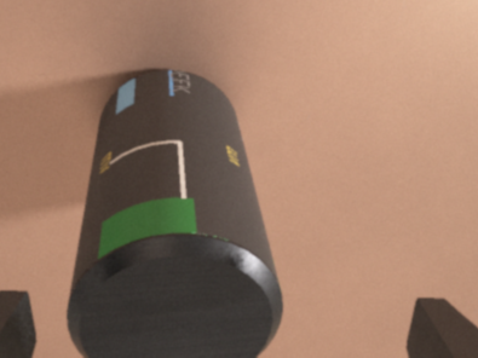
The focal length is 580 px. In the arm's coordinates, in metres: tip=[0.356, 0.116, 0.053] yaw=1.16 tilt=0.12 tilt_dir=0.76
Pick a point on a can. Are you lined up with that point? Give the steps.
Can: pixel (172, 231)
Going straight down, the gripper lands at: (215, 262)
Gap right in the picture ≈ -0.011 m
Gap up in the picture ≈ 0.007 m
Picture right, in the arm's axes = (cos(yaw), sin(yaw)) = (cos(1.16), sin(1.16)) = (0.399, 0.917)
Picture up, in the arm's axes = (-sin(yaw), cos(yaw)) = (-0.917, 0.399)
Move = gap right * picture right + gap up * picture up = -0.011 * (0.399, 0.917) + 0.007 * (-0.917, 0.399) = (-0.011, -0.007) m
Goal = tip + move = (0.356, 0.116) + (-0.011, -0.007) = (0.345, 0.109) m
Distance to move = sqrt((-0.011)^2 + (-0.007)^2) = 0.013 m
Lined up (within 0.02 m)? 0.013 < 0.02, so yes
